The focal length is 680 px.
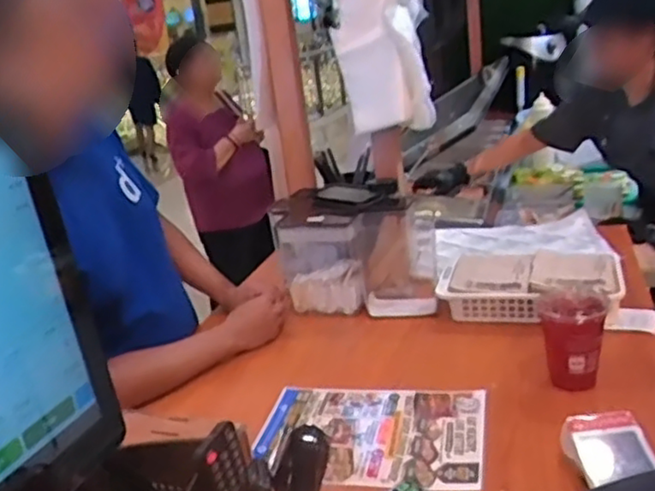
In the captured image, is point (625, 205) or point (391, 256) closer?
point (391, 256)

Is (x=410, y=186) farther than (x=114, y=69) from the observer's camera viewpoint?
Yes

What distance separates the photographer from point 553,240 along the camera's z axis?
1.458 metres

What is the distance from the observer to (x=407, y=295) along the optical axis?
4.032 ft

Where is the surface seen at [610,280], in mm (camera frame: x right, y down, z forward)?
(438, 54, 1057)

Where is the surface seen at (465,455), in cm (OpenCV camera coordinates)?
(16.4, 25.0, 80.9)

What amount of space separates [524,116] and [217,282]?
1780 mm

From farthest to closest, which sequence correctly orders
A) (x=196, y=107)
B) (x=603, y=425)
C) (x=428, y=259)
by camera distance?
(x=196, y=107) → (x=428, y=259) → (x=603, y=425)

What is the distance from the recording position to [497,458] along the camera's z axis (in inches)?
31.54

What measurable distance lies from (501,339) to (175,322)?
52.3cm

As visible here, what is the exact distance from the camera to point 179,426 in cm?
67.7

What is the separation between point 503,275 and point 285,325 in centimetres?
38.7

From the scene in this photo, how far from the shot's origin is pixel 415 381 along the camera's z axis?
3.399ft

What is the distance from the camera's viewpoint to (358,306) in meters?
1.224

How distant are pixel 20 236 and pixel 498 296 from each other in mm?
844

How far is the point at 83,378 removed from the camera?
1.425 ft

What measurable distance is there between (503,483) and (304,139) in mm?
817

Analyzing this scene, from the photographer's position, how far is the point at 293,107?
4.386 ft

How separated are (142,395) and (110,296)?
0.156 m

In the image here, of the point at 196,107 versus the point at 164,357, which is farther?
the point at 196,107

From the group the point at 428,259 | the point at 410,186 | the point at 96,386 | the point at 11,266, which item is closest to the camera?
the point at 11,266

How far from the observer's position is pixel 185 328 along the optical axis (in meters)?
1.145

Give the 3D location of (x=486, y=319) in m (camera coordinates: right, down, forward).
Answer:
(0.263, 0.122, 1.126)
